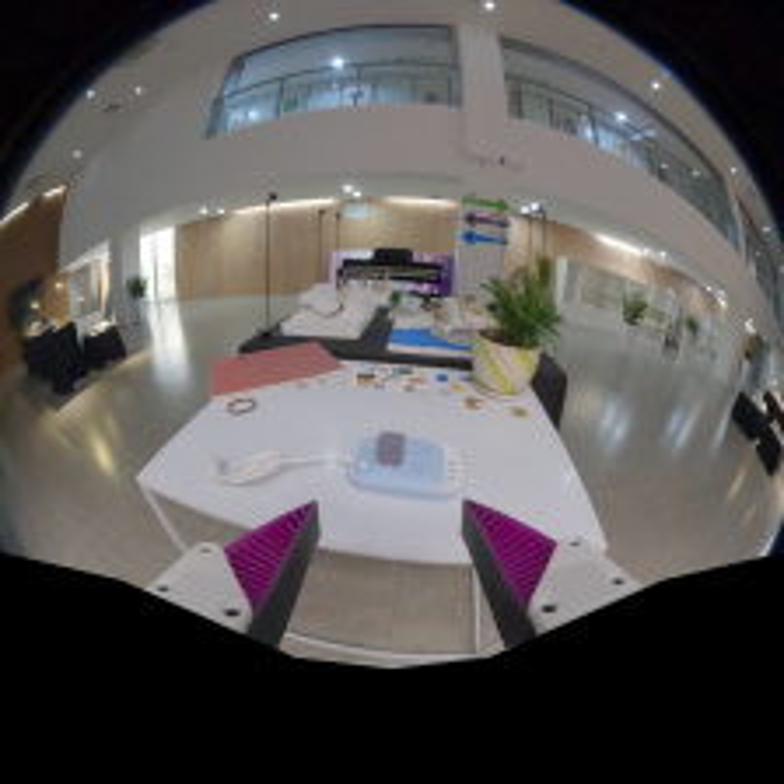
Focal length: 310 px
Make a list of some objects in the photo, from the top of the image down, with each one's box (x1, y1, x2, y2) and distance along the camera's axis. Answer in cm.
potted green plant: [472, 259, 560, 396], 68.0 cm
potted green plant: [620, 290, 651, 354], 374.4 cm
red folder: [210, 343, 343, 396], 85.8 cm
brown bracelet: [228, 399, 259, 416], 64.6 cm
light blue power strip: [350, 438, 466, 500], 46.6 cm

